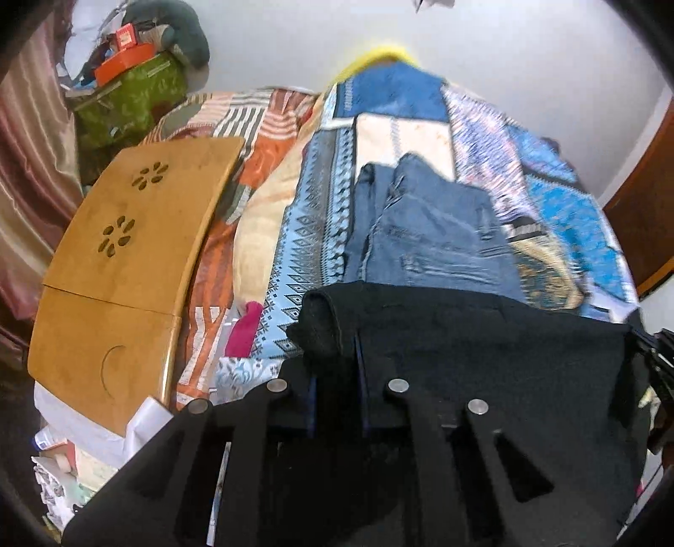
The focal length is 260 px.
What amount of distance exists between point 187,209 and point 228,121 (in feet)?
1.132

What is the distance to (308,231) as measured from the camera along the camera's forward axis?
1.010 ft

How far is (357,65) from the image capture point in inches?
35.83

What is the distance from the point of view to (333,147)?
0.365m

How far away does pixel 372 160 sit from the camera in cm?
33.9

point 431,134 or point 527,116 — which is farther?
point 527,116

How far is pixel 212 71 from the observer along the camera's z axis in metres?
0.898

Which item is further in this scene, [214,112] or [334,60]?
[334,60]

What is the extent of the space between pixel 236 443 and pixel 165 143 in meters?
0.581

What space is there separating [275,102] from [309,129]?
24.7cm

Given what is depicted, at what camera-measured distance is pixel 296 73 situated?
3.176ft

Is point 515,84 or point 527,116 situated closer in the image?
point 515,84

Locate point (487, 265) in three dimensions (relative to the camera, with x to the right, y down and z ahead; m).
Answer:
(0.182, -0.007, 0.279)

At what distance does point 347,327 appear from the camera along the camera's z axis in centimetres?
12.7

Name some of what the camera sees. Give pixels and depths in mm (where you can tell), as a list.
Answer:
- wooden lap table [127,253]: 275 mm
- green bag [131,97]

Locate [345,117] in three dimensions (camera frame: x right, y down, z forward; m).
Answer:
(0.012, -0.267, 0.393)

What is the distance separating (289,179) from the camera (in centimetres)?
37.5

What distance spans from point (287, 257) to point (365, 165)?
0.530 ft
